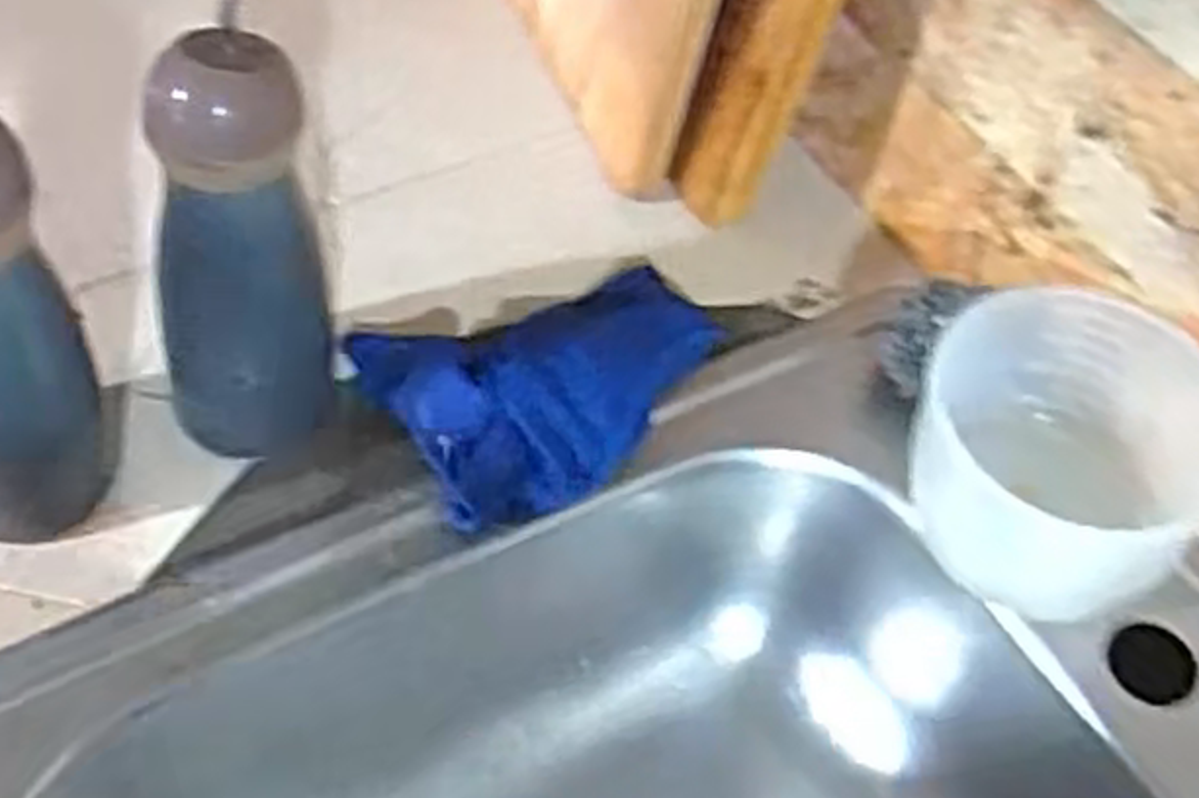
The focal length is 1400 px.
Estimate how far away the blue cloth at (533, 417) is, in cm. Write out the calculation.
Edges: (371, 408), (720, 326)
Actual size: about 16.2 cm
Apparent size = sqrt((720 - 371)^2 + (408 - 326)^2) = 359 px
Depth = focal length * actual size / apparent size = 1400 * 16.2 / 359 = 63.2 cm
